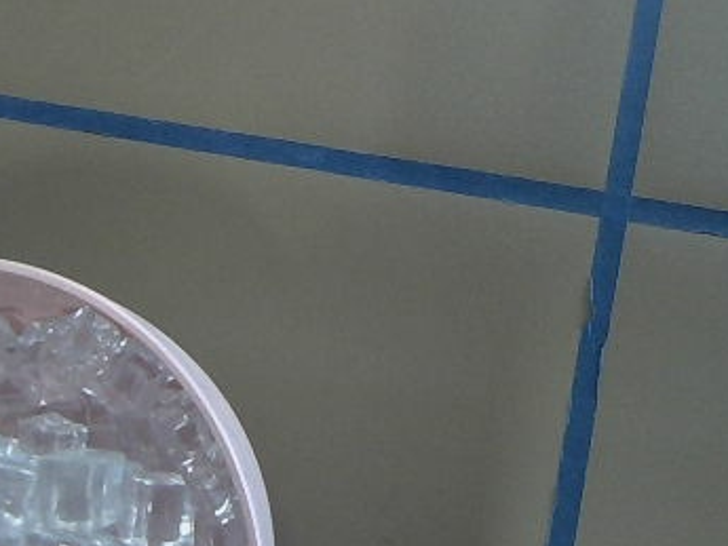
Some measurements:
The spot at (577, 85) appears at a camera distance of 37 cm.
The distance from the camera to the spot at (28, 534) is 34 cm.
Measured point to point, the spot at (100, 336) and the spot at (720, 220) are 23 cm apart.
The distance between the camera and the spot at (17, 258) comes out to 41 cm.
